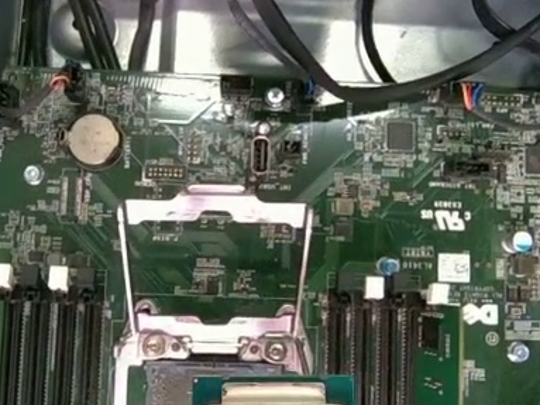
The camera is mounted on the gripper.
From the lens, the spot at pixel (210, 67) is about 24.4 cm away.
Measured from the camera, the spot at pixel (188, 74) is 22.7 cm away.
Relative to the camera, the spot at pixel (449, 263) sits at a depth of 22.7 cm.
